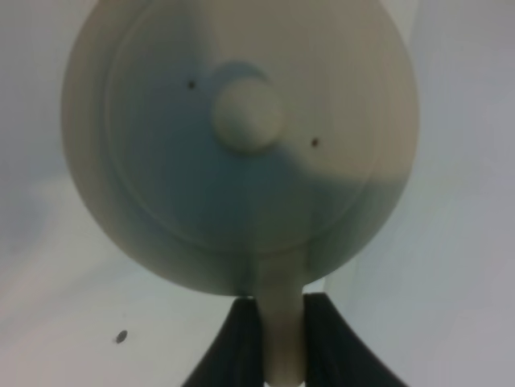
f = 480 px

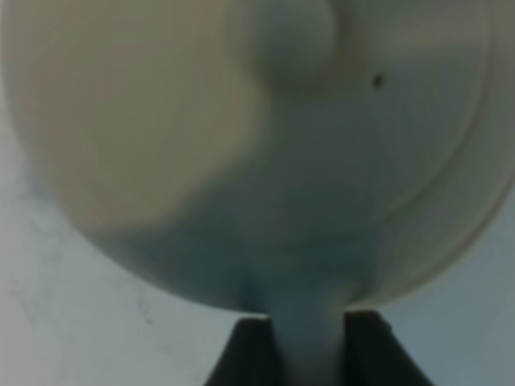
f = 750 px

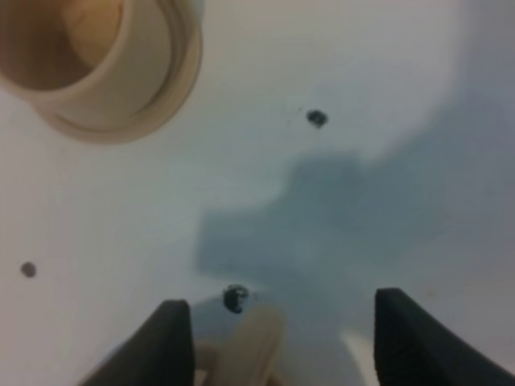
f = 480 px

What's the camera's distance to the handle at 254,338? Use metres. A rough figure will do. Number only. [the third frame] 0.17
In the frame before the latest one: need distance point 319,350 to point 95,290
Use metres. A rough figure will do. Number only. 0.11
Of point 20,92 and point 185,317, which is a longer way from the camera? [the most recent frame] point 20,92
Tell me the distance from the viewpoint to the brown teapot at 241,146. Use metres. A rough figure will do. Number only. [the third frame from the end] 0.18
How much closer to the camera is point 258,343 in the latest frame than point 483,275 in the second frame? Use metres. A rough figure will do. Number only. 0.06
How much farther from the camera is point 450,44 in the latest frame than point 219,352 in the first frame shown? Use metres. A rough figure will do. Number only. 0.08
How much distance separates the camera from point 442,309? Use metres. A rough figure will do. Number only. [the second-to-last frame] 0.24
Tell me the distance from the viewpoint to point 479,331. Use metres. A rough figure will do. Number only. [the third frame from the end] 0.41
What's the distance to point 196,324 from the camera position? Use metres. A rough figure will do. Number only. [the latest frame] 0.18
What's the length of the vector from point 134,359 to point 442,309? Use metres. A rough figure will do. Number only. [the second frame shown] 0.10
